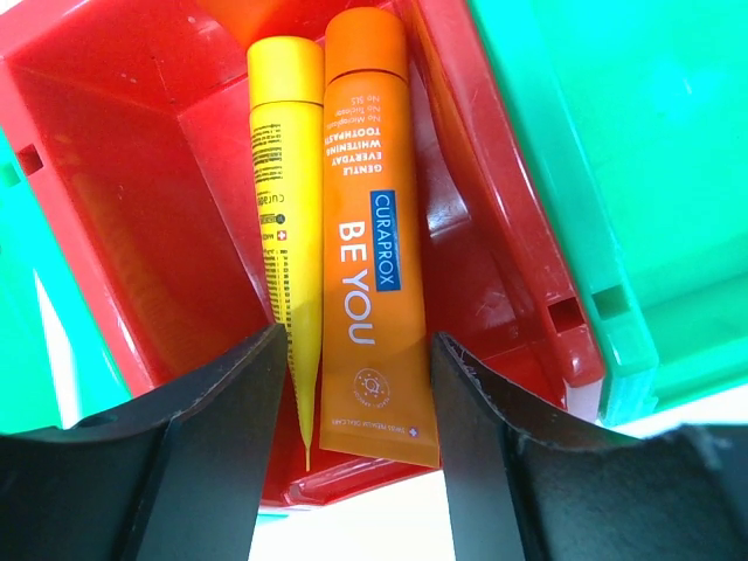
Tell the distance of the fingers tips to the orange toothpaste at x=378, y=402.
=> 2.3 centimeters away.
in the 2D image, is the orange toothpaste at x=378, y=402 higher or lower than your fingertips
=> The orange toothpaste at x=378, y=402 is lower in the 2D image.
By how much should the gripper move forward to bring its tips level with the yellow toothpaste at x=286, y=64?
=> 7.0 centimeters.
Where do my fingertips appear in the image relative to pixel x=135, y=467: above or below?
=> In the image, the fingertips are above pixel x=135, y=467.
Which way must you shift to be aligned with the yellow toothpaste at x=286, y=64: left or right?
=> Left, that's it.
